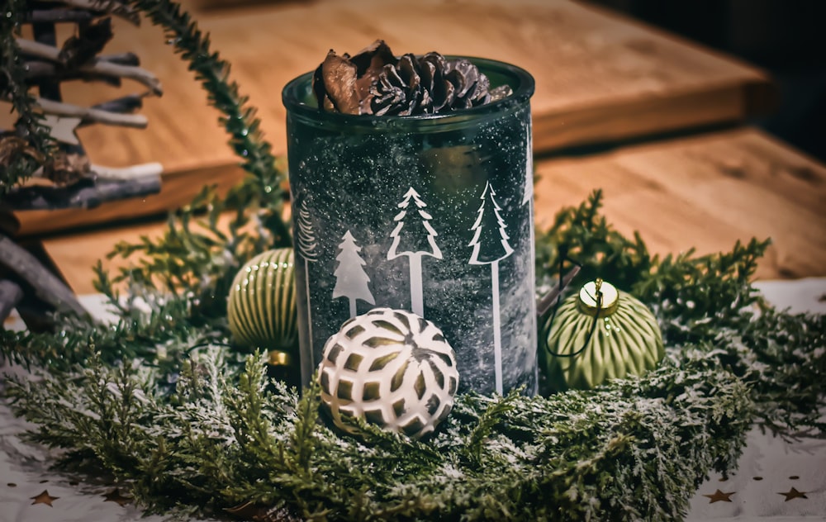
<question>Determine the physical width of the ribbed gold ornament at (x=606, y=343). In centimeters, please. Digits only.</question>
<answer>5.0</answer>
